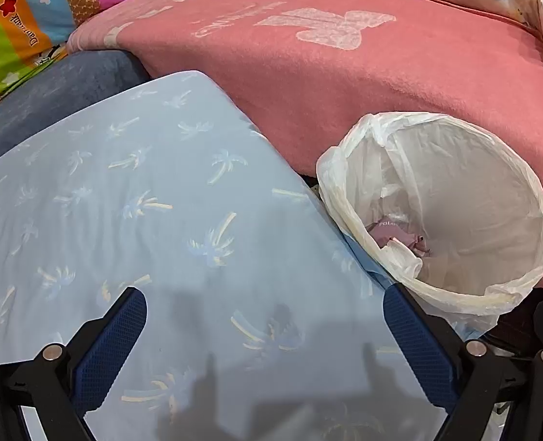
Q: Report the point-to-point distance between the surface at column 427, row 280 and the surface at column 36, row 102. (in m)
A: 0.911m.
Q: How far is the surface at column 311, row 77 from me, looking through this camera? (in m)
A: 0.402m.
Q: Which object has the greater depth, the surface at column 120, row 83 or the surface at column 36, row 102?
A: The surface at column 120, row 83.
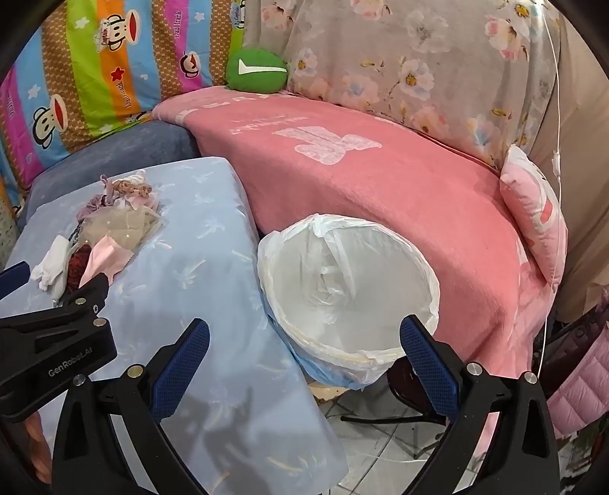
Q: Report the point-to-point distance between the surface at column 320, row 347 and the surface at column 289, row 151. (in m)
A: 0.415m.
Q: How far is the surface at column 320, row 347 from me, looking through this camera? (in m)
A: 0.224m.
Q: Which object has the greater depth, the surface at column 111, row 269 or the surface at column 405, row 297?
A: The surface at column 405, row 297.
